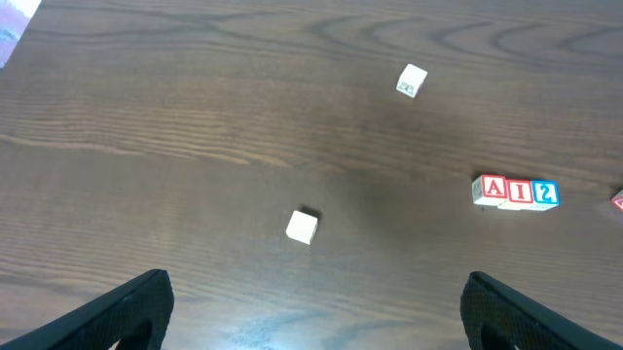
Operator: After a horizontal flip of the image, would the cube at x=412, y=78 sit on the left side of the pale block at x=304, y=223?
Robot: yes
Operator: If a push sent the pale block at x=304, y=223 sliding toward the cube at x=412, y=78, which direction would it head from the camera's viewpoint, right or left?
Robot: right
